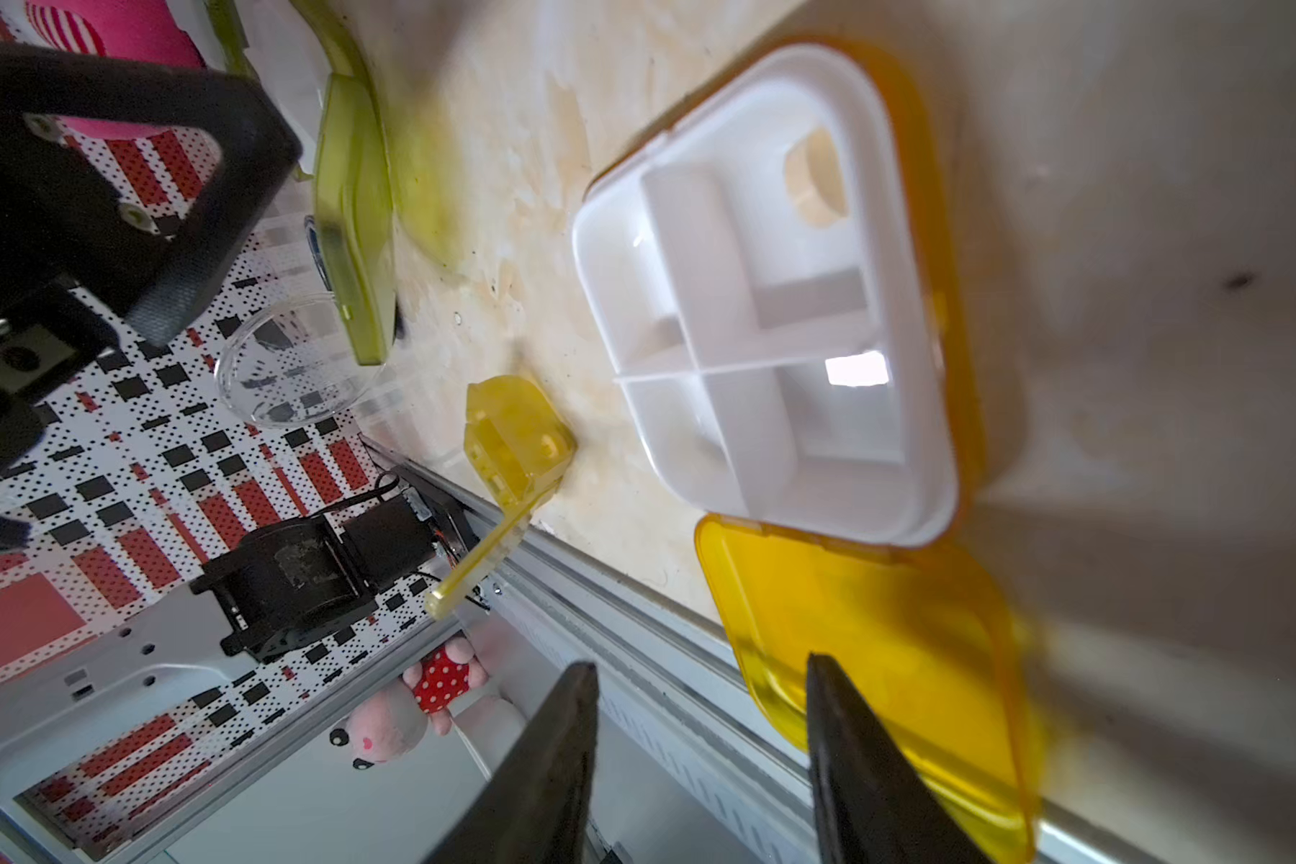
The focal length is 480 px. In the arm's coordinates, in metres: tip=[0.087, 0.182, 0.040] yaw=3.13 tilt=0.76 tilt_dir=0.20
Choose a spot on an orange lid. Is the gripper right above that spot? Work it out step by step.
Orange lid: at (881, 651)
Going straight down, the gripper lands at: (796, 587)
Gap right in the picture ≈ 0.022 m
Gap up in the picture ≈ -0.003 m
Picture right, in the arm's axes = (cos(yaw), sin(yaw)) = (cos(3.13), sin(3.13)) = (-1.000, 0.012)
Picture up, in the arm's axes = (-sin(yaw), cos(yaw)) = (-0.012, -1.000)
Move = gap right × picture right + gap up × picture up = 0.022 × (-1.000, 0.012) + (-0.003) × (-0.012, -1.000) = (-0.022, 0.003) m
New position = tip + move = (0.087, 0.182) + (-0.022, 0.003) = (0.065, 0.185) m
Length of the move = √((-0.022)² + 0.003²) = 0.022 m
Lined up (within 0.02 m)? 0.022 ≥ 0.02, so no
